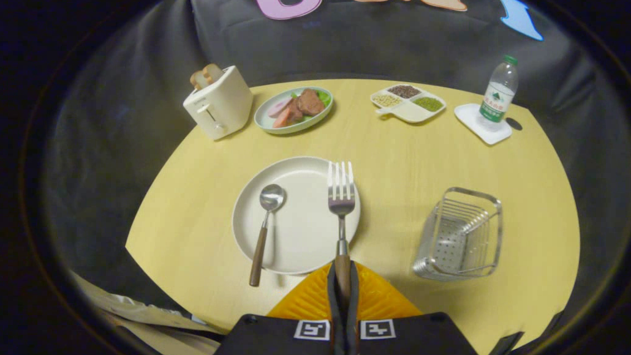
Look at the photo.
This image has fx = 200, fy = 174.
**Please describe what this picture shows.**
A gripper holds a fork over a light wooden table set with a plate and spoon, a toaster, dishes of food, a metal wire basket and a bottle.

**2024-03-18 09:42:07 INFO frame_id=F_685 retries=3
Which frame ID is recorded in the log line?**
F_685

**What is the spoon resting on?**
A round white plate

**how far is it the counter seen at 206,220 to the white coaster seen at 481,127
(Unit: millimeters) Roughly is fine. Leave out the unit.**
650

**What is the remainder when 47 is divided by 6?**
The remainder is 5.

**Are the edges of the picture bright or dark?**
Dark

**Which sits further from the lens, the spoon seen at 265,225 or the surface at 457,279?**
spoon seen at 265,225

